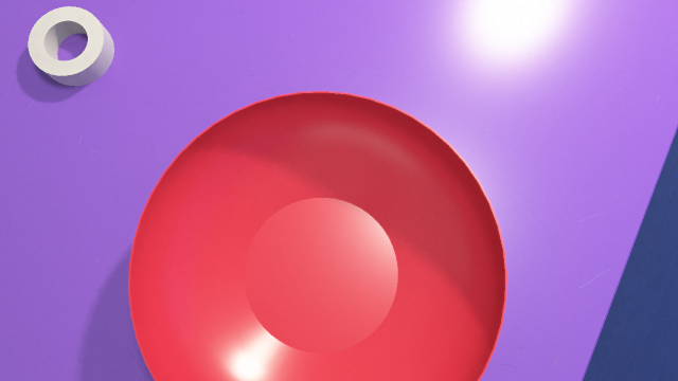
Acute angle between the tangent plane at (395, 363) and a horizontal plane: 31°
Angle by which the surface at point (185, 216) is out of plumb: 45°
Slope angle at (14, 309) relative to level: 0°
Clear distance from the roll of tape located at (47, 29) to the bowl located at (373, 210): 0.118 m
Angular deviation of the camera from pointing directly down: 11°
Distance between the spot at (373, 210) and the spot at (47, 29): 0.274 m
